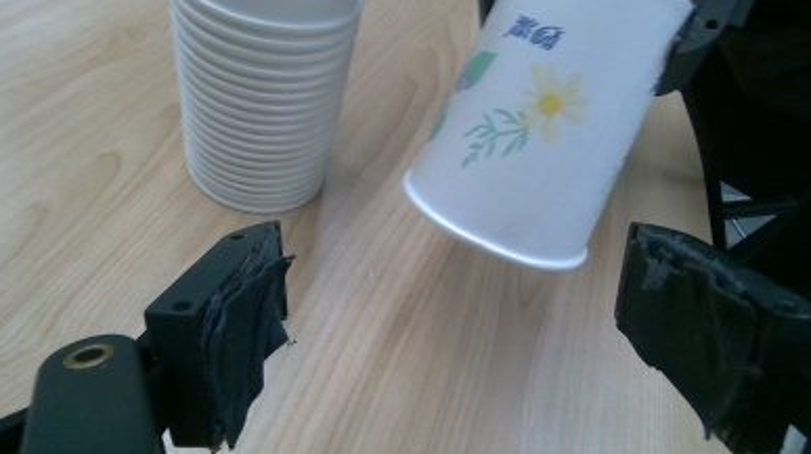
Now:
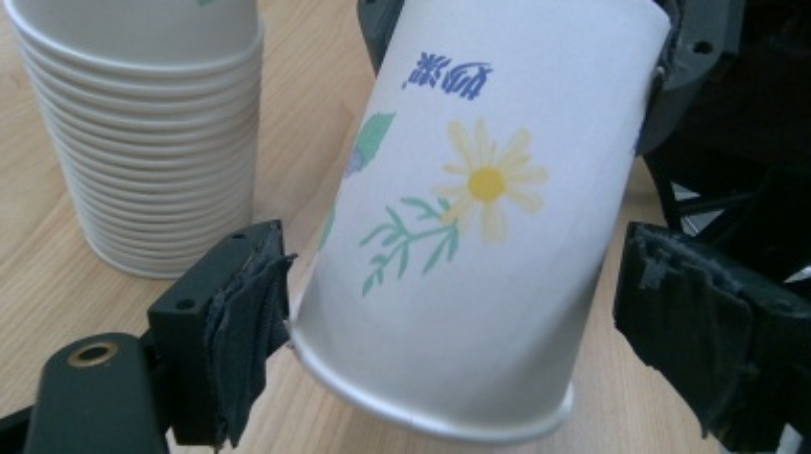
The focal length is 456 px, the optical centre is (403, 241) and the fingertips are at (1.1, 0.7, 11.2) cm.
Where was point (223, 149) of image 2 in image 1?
[318, 101]
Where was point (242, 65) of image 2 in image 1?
[342, 29]
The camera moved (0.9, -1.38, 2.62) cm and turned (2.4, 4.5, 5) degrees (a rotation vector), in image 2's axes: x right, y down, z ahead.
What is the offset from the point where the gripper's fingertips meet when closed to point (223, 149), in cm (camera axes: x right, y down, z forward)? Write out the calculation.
Same point in image 1: (318, 101)
Lens distortion: small
With the camera's turn undone = (318, 101) rotated by (-2.4, -4.5, -5) degrees = (270, 129)
Disparity in x = 270 − 223 = 47 px
Pixels from centre = 270 − 403 = -133 px
Depth = (focal length × move right − pixels from centre × move ahead) ÷ disparity = (456 × 0.9 − (-133) × 2.62) ÷ 47 = (410.4 − (-348.46)) ÷ 47 = 758.86 ÷ 47 = 16.1 cm
Right of the camera = (x − centre x) × depth ÷ focal length = (223 − 403) × 16.1 ÷ 456 = -6.4 cm
Down from the camera = (y − centre y) × depth ÷ focal length = (149 − 241) × 16.1 ÷ 456 = -3.2 cm
From the fingertips = (right, down, depth) − fingertips = (-6.4, -3.2, 16.1) − (1.1, 0.7, 11.2) = (-7.5, -3.9, 4.9) cm
Between the fingers? no
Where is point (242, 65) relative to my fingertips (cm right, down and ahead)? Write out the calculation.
Same point in image 1: (342, 29)
Lens distortion: small
With the camera's turn undone = (342, 29) rotated by (-2.4, -4.5, -5) degrees = (289, 56)
Disparity in x = 289 − 242 = 47 px
Pixels from centre = 289 − 403 = -114 px
Depth = (focal length × move right − pixels from centre × move ahead) ÷ disparity = (456 × 0.9 − (-114) × 2.62) ÷ 47 = (410.4 − (-298.68)) ÷ 47 = 709.08 ÷ 47 = 15.1 cm
Right of the camera = (x − centre x) × depth ÷ focal length = (242 − 403) × 15.1 ÷ 456 = -5.3 cm
Down from the camera = (y − centre y) × depth ÷ focal length = (65 − 241) × 15.1 ÷ 456 = -5.8 cm
From the fingertips = (right, down, depth) − fingertips = (-5.3, -5.8, 15.1) − (1.1, 0.7, 11.2) = (-6.4, -6.5, 3.9) cm
Between the fingers? no
